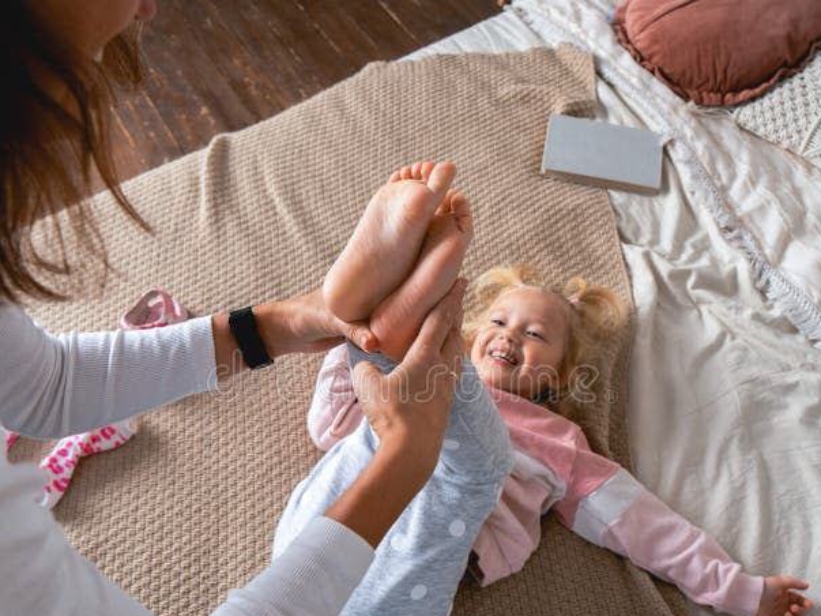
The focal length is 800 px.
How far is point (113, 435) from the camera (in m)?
1.091
